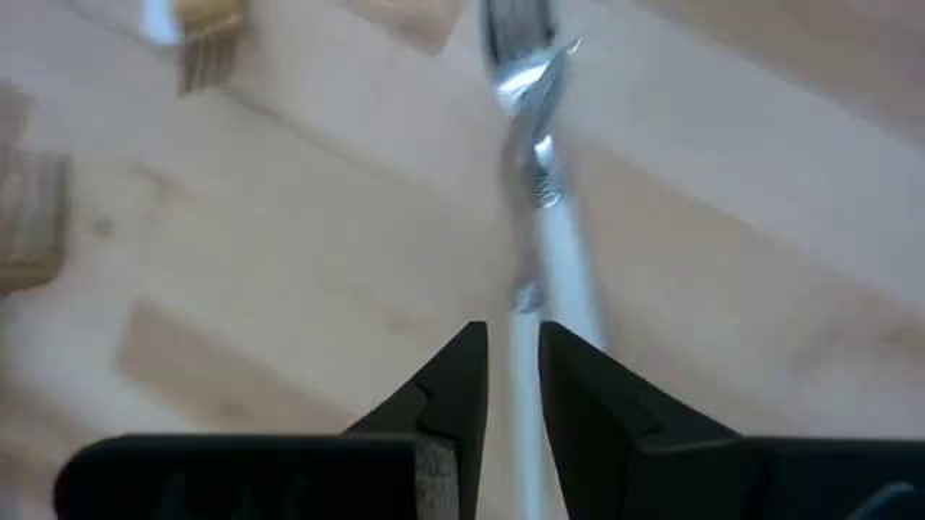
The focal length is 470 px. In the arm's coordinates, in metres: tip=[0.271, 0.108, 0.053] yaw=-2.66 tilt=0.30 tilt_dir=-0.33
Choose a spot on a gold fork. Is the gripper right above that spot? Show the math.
Gold fork: at (217, 33)
Going straight down, the gripper lands at: (536, 292)
Offset right in the image ≈ -0.119 m
Offset up in the image ≈ 0.092 m
Image right, in the arm's axes = (cos(yaw), sin(yaw)) = (cos(-2.66), sin(-2.66)) = (-0.886, -0.463)
Image up, in the arm's axes = (-sin(yaw), cos(yaw)) = (0.463, -0.886)
Move = offset right · image right + offset up · image up = -0.119 · (-0.886, -0.463) + 0.092 · (0.463, -0.886) = (0.148, -0.026) m
New position = tip + move = (0.271, 0.108) + (0.148, -0.026) = (0.419, 0.082) m
Length of the move = √(0.148² + (-0.026)²) = 0.150 m
Lined up (within 0.02 m)? 0.150 ≥ 0.02, so no
